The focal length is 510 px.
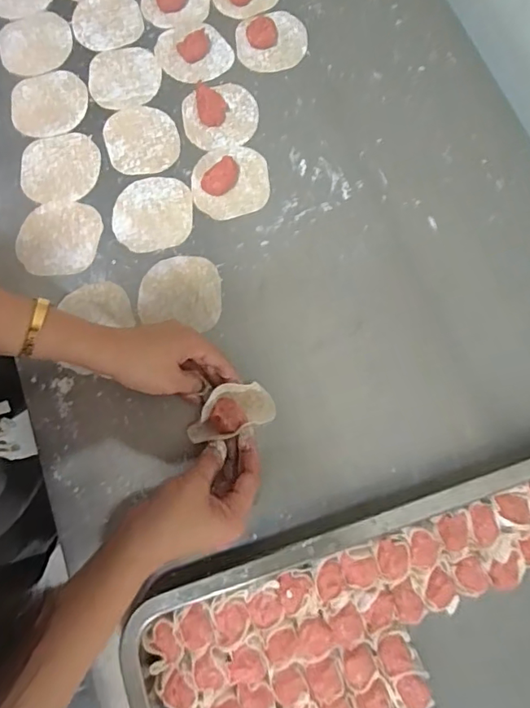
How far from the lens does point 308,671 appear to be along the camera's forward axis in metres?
0.49

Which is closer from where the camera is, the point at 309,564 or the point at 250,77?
the point at 309,564

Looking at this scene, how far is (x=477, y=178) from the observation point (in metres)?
0.59

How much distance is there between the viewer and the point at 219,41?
0.55m

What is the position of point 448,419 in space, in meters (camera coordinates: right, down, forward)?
(0.167, 0.048, 0.574)

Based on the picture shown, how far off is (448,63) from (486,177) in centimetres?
14.8

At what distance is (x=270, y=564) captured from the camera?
1.555 feet

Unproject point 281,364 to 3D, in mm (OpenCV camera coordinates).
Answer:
(9, 0, 542)

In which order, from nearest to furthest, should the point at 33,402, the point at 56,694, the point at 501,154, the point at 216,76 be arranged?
1. the point at 56,694
2. the point at 33,402
3. the point at 216,76
4. the point at 501,154

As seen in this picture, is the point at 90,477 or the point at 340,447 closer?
the point at 90,477

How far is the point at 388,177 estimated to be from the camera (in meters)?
0.57

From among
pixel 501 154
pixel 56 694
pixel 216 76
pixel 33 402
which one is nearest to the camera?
pixel 56 694

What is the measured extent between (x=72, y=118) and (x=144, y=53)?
0.396 feet

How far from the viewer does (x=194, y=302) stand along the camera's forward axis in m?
0.52

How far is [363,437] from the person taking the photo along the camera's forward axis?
0.55m

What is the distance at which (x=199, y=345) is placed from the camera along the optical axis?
1.532 ft

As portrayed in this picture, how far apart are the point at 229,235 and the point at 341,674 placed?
37.9 centimetres

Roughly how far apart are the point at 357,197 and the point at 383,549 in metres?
0.33

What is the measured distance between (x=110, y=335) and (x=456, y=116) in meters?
0.47

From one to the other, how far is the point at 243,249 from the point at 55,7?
0.38 meters

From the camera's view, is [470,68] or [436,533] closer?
[436,533]

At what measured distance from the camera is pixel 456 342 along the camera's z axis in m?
0.58

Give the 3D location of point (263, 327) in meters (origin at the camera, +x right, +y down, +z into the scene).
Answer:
(-0.008, -0.037, 0.536)
